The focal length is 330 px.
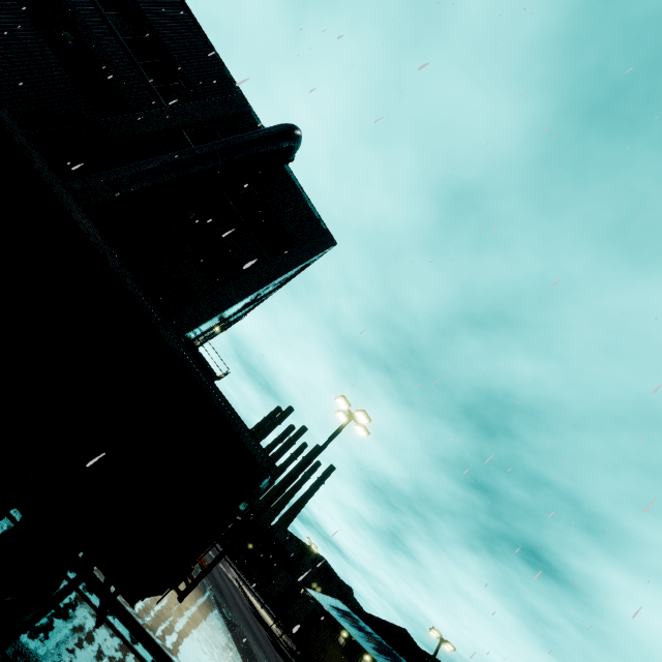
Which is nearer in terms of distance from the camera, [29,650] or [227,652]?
[29,650]

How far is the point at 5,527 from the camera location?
620 centimetres

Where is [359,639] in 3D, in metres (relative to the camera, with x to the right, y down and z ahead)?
(3.14, 34.05, 36.50)

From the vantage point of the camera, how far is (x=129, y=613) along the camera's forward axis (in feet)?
24.4

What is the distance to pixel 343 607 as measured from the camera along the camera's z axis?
151 ft

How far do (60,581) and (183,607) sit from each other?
9484mm

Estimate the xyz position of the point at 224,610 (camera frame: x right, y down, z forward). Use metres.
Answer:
(-6.60, 17.41, 20.59)

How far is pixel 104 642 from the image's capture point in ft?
21.0

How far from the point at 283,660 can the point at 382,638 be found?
703 inches

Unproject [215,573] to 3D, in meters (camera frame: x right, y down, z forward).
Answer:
(-10.47, 22.02, 30.05)

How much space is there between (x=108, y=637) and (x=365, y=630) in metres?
46.8

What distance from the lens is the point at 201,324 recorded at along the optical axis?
1380 cm

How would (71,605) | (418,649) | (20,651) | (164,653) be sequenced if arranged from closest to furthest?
(20,651), (71,605), (164,653), (418,649)

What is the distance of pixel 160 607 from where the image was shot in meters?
9.56

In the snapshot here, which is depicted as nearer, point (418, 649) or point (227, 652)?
point (227, 652)

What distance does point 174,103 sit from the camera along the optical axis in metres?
15.4

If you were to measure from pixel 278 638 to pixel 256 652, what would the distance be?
18464mm

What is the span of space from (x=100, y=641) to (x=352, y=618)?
4907 cm

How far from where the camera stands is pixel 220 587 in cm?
2670

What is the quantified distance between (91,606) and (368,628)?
160ft

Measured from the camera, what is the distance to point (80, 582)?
189 inches

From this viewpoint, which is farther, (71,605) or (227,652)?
(227,652)

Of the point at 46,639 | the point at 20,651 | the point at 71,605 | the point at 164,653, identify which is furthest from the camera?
the point at 164,653
